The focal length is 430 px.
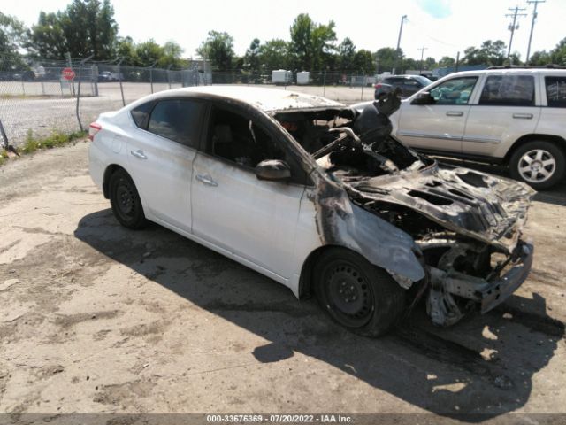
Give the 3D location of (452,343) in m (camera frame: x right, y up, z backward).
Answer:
(1.26, -0.97, -3.19)

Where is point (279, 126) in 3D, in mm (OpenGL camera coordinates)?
(-32, 698, -3467)

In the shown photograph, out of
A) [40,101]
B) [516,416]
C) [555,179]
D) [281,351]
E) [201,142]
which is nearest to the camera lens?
[516,416]

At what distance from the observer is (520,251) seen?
3.37 meters

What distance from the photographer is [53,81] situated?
13938 millimetres

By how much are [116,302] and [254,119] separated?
1954 mm

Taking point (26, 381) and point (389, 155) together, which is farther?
point (389, 155)

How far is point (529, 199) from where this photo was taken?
151 inches

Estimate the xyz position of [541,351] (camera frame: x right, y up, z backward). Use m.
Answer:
(1.90, -1.02, -3.14)

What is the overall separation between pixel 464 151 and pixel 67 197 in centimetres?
669

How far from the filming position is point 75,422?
2447 mm

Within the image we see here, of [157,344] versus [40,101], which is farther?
[40,101]

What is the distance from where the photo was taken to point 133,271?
4207 millimetres

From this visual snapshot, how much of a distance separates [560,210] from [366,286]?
4.73 m

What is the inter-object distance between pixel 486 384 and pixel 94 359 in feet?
8.69

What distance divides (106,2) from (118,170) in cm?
8429

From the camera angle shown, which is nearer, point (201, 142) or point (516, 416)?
point (516, 416)

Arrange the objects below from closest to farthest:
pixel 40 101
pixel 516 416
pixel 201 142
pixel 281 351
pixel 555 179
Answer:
pixel 516 416 < pixel 281 351 < pixel 201 142 < pixel 555 179 < pixel 40 101

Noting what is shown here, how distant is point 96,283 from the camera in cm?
397

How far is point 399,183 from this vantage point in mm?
3484

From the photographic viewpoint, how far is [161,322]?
3406 millimetres

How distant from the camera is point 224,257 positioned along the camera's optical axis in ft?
14.8

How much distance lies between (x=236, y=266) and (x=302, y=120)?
62.0 inches
